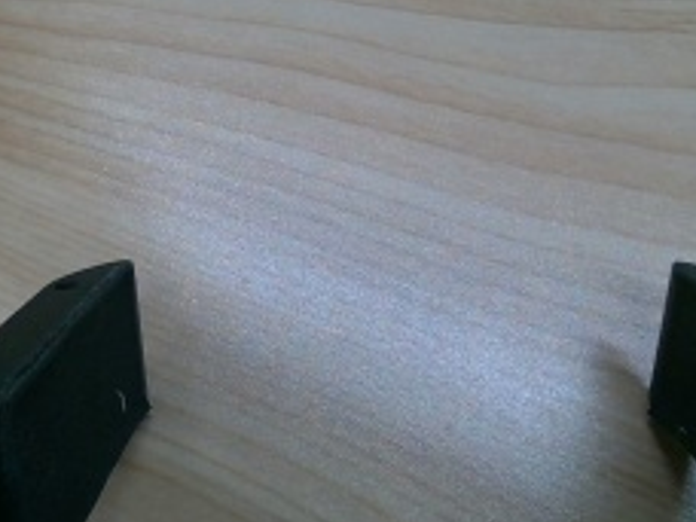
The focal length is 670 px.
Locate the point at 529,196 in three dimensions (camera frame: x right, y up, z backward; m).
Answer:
(0.034, 0.012, -0.123)

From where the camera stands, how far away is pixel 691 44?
14.1cm

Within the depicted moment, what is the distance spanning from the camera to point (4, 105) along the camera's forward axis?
0.132 m

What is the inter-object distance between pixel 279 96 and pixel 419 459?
0.075 m

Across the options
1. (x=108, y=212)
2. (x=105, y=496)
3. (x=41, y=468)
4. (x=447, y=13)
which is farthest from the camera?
(x=447, y=13)

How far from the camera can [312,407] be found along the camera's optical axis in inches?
4.10

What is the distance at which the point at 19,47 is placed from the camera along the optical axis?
0.139 meters

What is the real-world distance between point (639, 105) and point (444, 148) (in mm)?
41

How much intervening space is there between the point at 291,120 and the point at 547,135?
0.165ft

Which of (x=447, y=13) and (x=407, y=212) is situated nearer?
(x=407, y=212)

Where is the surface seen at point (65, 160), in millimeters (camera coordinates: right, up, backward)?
(-54, 19, -126)

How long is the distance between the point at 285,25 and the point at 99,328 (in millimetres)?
89

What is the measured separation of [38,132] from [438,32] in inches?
3.34

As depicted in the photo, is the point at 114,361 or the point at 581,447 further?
the point at 581,447

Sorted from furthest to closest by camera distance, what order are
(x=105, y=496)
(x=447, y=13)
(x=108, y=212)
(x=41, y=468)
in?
1. (x=447, y=13)
2. (x=108, y=212)
3. (x=105, y=496)
4. (x=41, y=468)

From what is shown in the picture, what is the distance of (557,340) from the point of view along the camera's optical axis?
110 millimetres

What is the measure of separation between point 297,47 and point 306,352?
0.223ft

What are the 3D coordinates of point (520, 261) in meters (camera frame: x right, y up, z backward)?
(0.030, 0.000, -0.117)

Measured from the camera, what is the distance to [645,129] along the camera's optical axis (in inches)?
5.13

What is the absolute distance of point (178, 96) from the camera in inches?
5.25

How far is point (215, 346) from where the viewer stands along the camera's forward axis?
109mm

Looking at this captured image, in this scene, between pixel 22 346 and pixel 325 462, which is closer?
pixel 22 346

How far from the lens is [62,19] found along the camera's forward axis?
5.64 inches
